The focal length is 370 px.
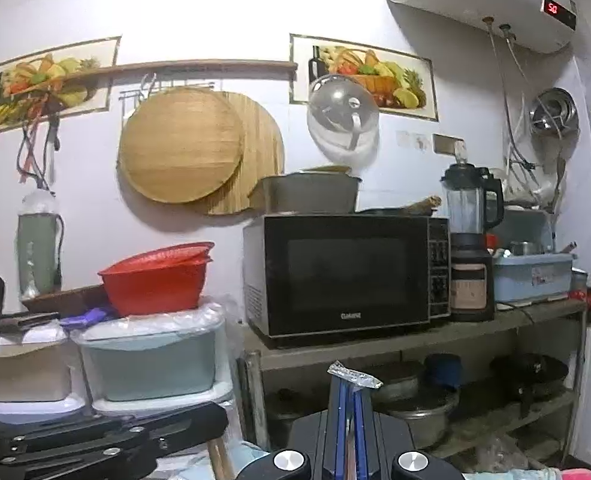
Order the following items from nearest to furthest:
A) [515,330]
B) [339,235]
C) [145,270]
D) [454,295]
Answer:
[145,270] < [339,235] < [454,295] < [515,330]

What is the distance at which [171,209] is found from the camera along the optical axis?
1069 mm

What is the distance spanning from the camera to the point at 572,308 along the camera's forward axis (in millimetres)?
986

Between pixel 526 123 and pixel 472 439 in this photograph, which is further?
pixel 526 123

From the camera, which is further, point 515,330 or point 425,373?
point 515,330

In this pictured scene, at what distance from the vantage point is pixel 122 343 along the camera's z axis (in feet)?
2.223

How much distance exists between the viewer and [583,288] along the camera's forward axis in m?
1.107

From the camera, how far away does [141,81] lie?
1057 mm

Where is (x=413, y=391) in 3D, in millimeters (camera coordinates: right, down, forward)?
(328, 423, 932)

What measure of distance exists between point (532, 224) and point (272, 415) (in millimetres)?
1147

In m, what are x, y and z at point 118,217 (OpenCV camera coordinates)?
(-0.538, -0.085, 1.028)

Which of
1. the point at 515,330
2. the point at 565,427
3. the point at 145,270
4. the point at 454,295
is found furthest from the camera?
the point at 515,330

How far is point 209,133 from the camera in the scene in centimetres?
107.1

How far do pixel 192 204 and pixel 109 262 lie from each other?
30.7 centimetres

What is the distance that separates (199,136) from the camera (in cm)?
106.3

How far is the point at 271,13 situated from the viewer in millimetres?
1177

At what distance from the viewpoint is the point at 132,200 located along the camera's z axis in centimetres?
104.0

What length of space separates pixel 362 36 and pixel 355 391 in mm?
1450

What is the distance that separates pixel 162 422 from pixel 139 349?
0.606 m

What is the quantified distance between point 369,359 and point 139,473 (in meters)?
1.160

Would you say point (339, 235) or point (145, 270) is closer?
point (145, 270)

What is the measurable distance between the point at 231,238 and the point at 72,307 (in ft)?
1.693

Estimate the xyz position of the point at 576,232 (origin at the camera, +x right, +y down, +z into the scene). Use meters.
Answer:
(1.249, -0.082, 1.312)
